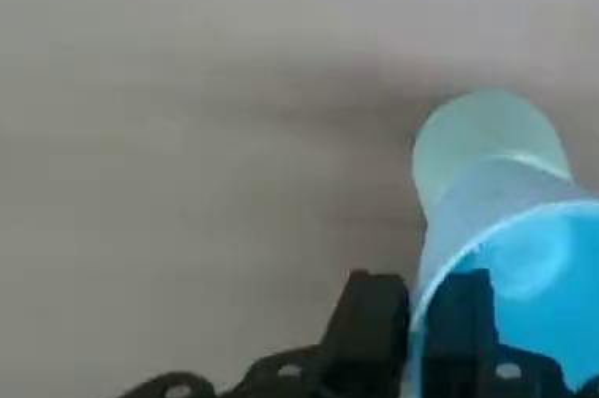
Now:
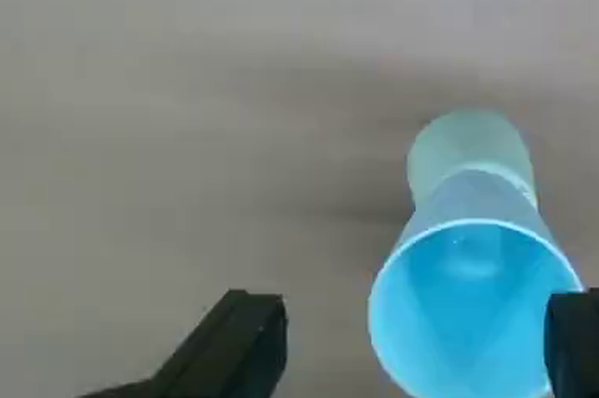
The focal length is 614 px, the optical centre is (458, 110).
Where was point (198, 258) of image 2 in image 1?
[160, 265]
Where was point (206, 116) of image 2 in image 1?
[169, 93]
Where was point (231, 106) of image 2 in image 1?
[200, 82]
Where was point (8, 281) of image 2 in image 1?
out of view
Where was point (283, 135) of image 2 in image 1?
[263, 117]
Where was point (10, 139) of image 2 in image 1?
out of view
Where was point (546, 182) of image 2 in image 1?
[579, 178]
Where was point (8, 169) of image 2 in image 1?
out of view
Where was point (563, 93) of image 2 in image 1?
out of view
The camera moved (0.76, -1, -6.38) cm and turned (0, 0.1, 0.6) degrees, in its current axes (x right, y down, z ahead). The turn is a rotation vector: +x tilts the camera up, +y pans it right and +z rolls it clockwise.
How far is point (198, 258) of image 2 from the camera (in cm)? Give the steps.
Same point in image 1: (160, 265)
Lens distortion: small
With the camera's turn undone = (160, 265) rotated by (0, -0.1, -0.6) degrees = (160, 268)
Shift in x = 160 − 198 = -38 px
Pixels from centre = 160 − 458 = -298 px
Depth = (focal length × move right − pixels from centre × move ahead) ÷ shift = (614 × 0.76 − (-298) × (-6.38)) ÷ (-38) = (466.64 − 1901.24) ÷ (-38) = -1434.6 ÷ (-38) = 37.8 cm
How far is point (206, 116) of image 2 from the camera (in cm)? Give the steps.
Same point in image 1: (169, 93)
Lens distortion: small
With the camera's turn undone = (169, 93) rotated by (0, -0.1, -0.6) degrees = (168, 96)
Shift in x = 168 − 206 = -38 px
Pixels from centre = 168 − 458 = -290 px
Depth = (focal length × move right − pixels from centre × move ahead) ÷ shift = (614 × 0.76 − (-290) × (-6.38)) ÷ (-38) = (466.64 − 1850.2) ÷ (-38) = -1383.56 ÷ (-38) = 36.4 cm
